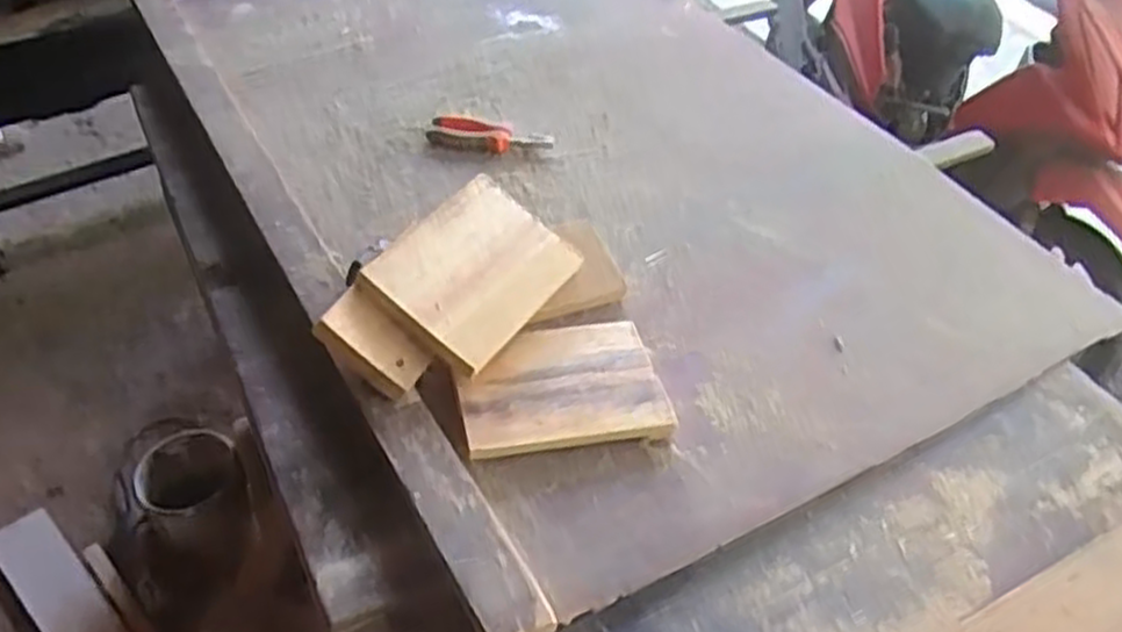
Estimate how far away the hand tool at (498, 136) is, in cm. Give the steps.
Edges: (426, 127), (554, 145)
Real span across the view ≈ 16.5 cm
Apparent span = √((554 - 426)² + (145 - 127)²) = 129 px
Focal length ≈ 880 px
Distance from the camera = focal length · real span / apparent span = 880 · 16.5 / 129 = 112.6 cm
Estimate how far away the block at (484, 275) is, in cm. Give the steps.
Edges: (526, 209), (407, 330)
Real span across the view ≈ 16.1 cm
Apparent span = √((526 - 407)² + (330 - 209)²) = 170 px
Distance from the camera = focal length · real span / apparent span = 880 · 16.1 / 170 = 83.3 cm
